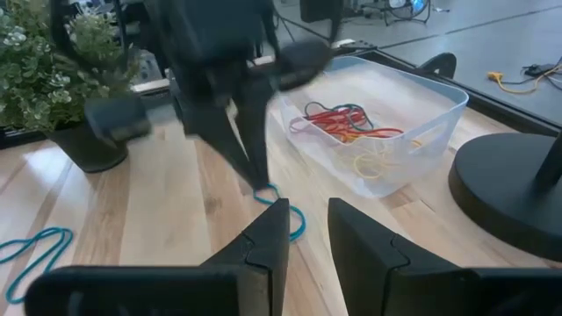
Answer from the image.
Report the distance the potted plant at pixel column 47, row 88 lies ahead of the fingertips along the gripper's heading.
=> 0.190m
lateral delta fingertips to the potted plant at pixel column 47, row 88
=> Left: 0.243m
